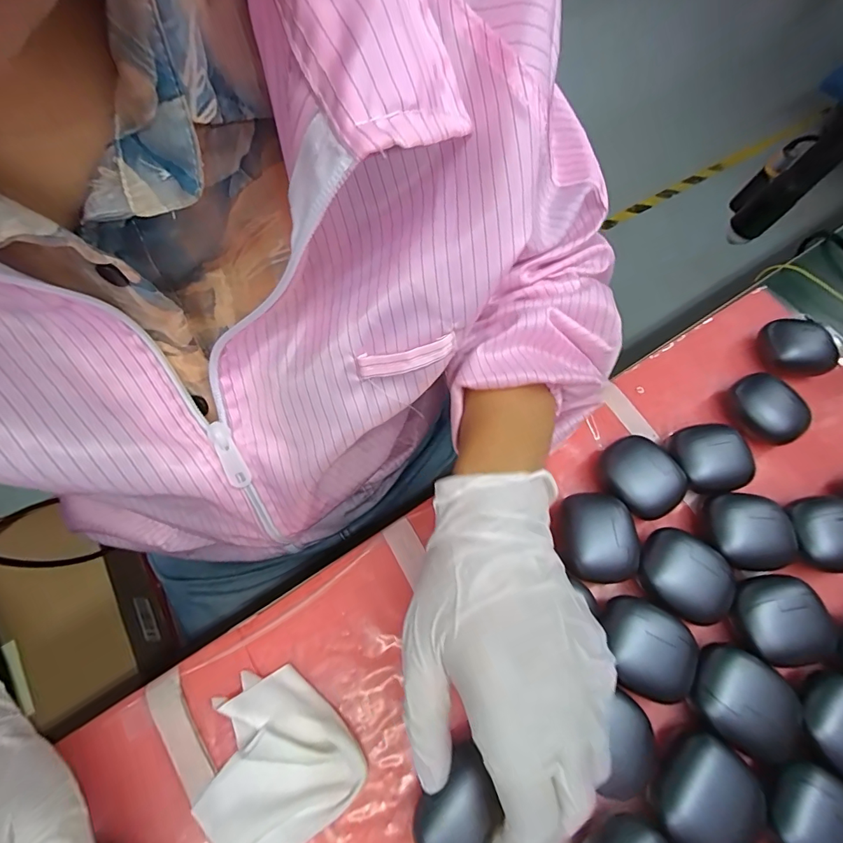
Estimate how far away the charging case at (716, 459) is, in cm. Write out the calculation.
Edge pixels: (669, 452), (752, 452)
True size ≈ 6.1 cm
Size in the image = 752 - 669 = 83 px
Focal length ≈ 420 px
Depth = focal length · true size / size in the image = 420 · 6.1 / 83 = 30.9 cm
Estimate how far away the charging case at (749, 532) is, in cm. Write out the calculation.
Edge pixels: (702, 532), (794, 532)
True size ≈ 6.4 cm
Size in the image = 794 - 702 = 92 px
Depth = focal length · true size / size in the image = 420 · 6.4 / 92 = 29.2 cm
